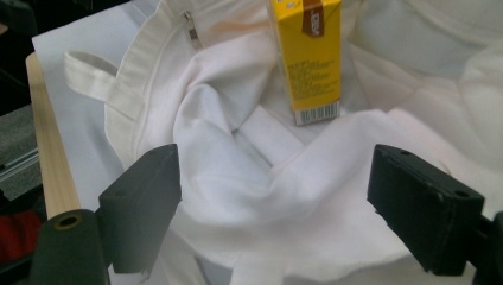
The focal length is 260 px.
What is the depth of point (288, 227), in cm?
15.1
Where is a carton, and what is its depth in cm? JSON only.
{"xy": [311, 58], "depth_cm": 18.3}
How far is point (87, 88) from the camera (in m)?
0.195
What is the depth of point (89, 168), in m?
0.245
